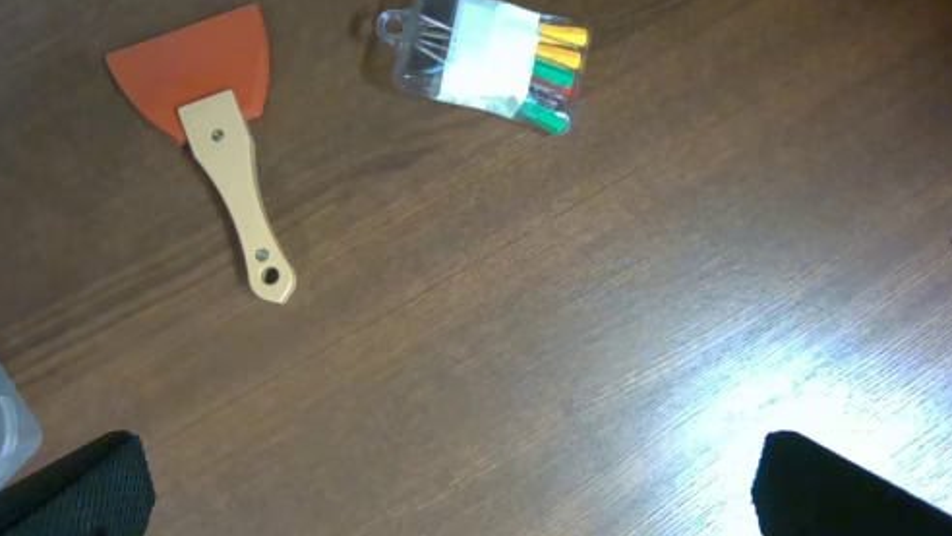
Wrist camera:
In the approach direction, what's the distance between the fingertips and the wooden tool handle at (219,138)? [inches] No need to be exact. 11 in.
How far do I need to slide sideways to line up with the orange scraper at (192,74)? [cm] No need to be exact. 16 cm left.
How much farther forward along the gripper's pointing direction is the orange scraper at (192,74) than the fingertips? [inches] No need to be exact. 13 in.
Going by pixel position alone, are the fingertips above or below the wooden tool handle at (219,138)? Below.
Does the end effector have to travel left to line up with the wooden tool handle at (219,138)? Yep.
